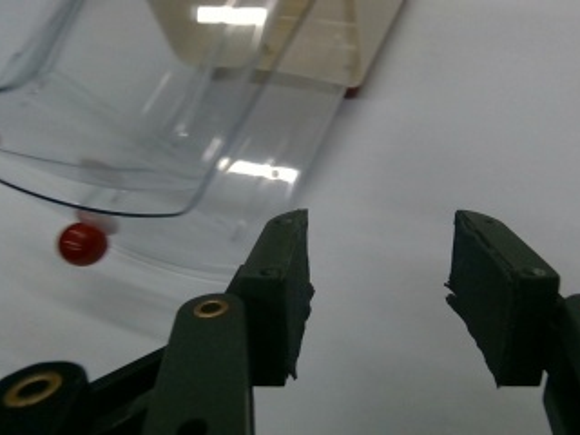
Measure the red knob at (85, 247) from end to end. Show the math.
Real span ~ 1.7 cm
Edges: (66, 228), (98, 260)
Span in the image = sqrt((98 - 66)**2 + (260 - 228)**2) = 45 px
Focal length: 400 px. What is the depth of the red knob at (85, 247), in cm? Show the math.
Depth = focal length * real span / span in the image = 400 * 1.7 / 45 = 15.1 cm
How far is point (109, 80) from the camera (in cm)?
28.2
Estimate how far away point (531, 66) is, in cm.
23.5
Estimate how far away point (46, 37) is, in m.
0.336
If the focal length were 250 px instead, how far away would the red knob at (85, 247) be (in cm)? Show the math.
Depth = focal length * real span / span in the image = 250 * 1.7 / 45 = 9.4 cm
